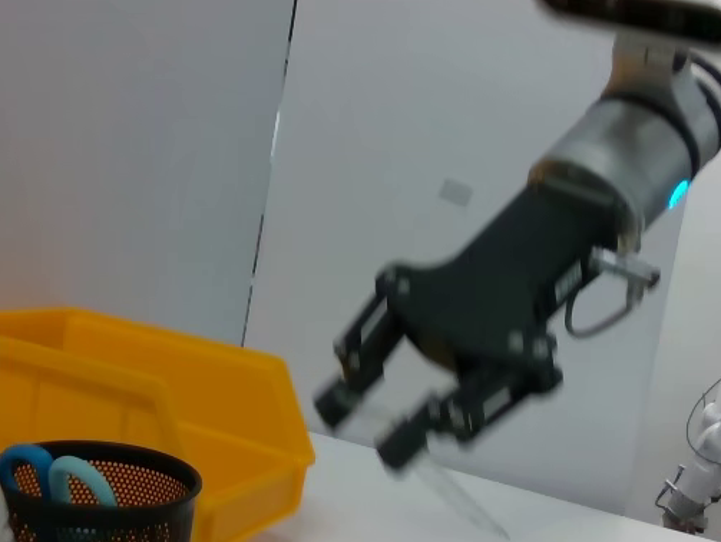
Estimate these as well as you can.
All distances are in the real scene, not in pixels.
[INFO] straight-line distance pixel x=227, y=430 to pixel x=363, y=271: 12.9 in
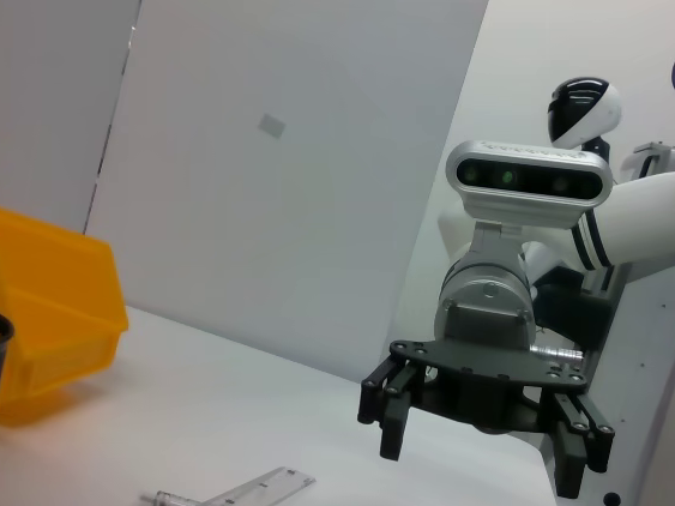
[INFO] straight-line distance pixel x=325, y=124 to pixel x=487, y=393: 21.5 in
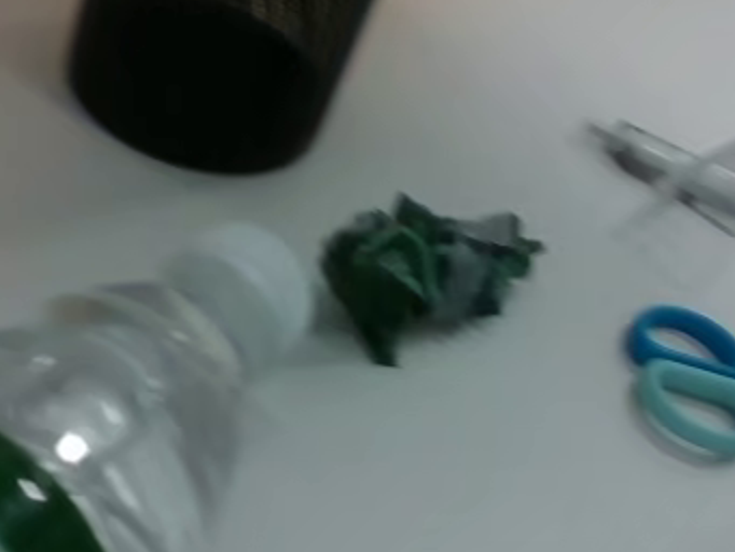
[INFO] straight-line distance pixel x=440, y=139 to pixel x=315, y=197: 2.5 in
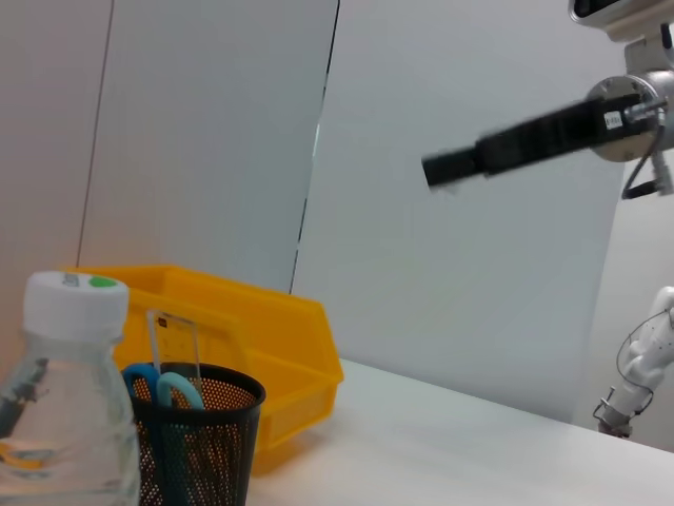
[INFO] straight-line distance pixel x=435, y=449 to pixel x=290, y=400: 7.6 in
